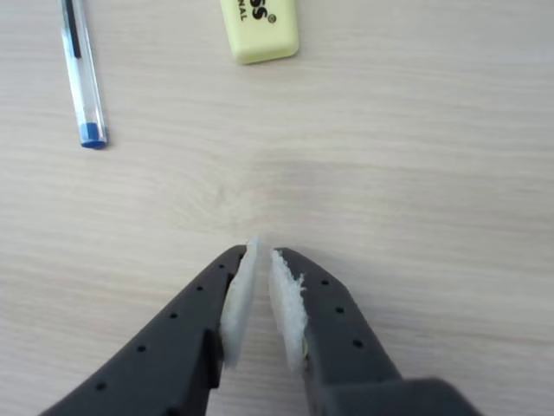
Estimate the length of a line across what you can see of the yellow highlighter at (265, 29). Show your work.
Real size ≈ 3.0 cm
Opposite edges: (227, 33), (297, 27)
Size in pixels = √((297 - 227)² + (33 - 27)²) = 70 px
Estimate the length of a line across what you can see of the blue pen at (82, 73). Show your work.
Real size ≈ 1.3 cm
Opposite edges: (68, 76), (95, 71)
Size in pixels = √((95 - 68)² + (76 - 71)²) = 27 px
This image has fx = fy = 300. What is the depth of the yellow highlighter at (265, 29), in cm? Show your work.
Distance from the camera = focal length × real size / size in pixels = 300 × 3.0 / 70 = 12.9 cm
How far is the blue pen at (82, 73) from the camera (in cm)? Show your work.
Distance from the camera = focal length × real size / size in pixels = 300 × 1.3 / 27 = 14.4 cm
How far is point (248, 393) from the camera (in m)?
0.129
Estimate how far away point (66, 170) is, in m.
0.142
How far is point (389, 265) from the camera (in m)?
0.127
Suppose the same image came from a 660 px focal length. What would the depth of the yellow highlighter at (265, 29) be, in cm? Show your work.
Distance from the camera = focal length × real size / size in pixels = 660 × 3.0 / 70 = 28.3 cm
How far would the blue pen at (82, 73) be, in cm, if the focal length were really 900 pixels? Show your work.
Distance from the camera = focal length × real size / size in pixels = 900 × 1.3 / 27 = 43.3 cm
